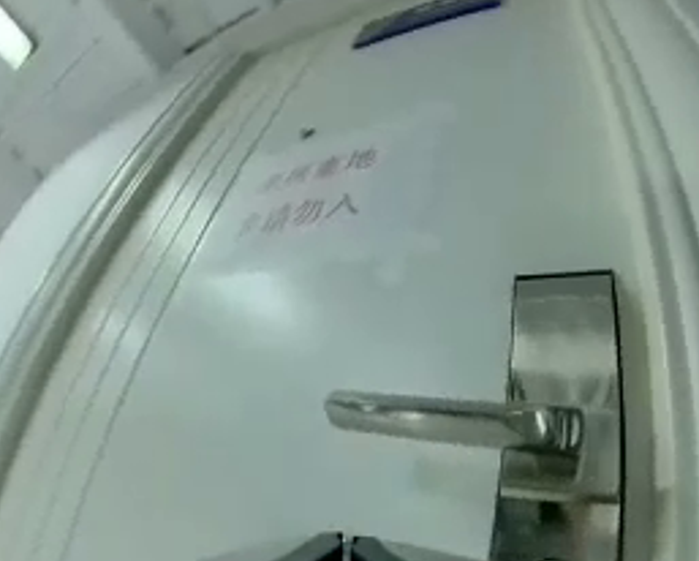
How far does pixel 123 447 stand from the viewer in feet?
1.333

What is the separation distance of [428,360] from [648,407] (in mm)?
148

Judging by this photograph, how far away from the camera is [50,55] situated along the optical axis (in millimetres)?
1967

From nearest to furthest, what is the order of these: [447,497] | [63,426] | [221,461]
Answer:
[447,497]
[221,461]
[63,426]

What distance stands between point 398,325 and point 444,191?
14.7 centimetres

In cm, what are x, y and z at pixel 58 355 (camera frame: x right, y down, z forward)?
(-52.0, 12.1, 64.0)

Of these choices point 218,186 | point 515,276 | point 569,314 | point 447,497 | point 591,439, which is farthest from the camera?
point 218,186

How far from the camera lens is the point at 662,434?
17.8 centimetres

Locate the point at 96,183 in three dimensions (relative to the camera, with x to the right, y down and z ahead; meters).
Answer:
(-0.680, -0.273, 1.020)

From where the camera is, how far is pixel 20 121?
2467mm

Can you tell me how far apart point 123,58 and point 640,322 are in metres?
2.505

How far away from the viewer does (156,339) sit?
0.492m

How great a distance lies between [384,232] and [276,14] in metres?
1.005

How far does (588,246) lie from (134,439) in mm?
477

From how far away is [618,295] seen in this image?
24.1 cm

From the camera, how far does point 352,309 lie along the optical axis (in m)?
0.355

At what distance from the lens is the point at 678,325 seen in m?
0.184

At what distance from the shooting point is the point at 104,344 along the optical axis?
562 mm

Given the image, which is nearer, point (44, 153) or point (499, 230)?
point (499, 230)

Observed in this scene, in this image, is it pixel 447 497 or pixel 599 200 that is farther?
pixel 599 200

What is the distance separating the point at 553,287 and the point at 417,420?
147 mm

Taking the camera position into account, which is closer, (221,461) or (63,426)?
(221,461)

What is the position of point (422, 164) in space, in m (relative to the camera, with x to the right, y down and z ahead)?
(0.077, -0.123, 0.429)
